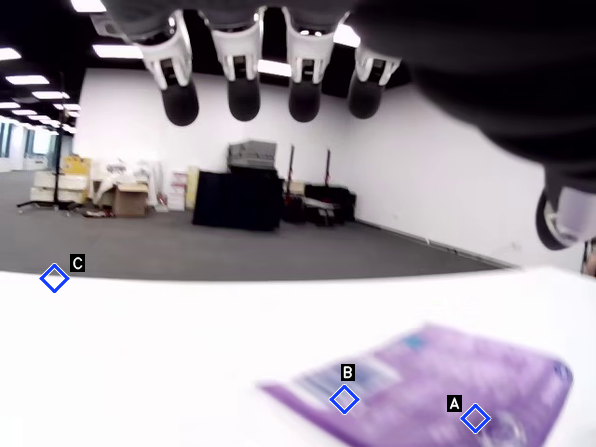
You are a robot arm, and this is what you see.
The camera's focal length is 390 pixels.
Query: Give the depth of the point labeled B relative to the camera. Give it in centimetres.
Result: I'd estimate 10.6 centimetres.
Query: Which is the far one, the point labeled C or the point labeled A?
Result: The point labeled C is further.
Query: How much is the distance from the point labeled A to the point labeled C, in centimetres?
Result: approx 44.1 centimetres
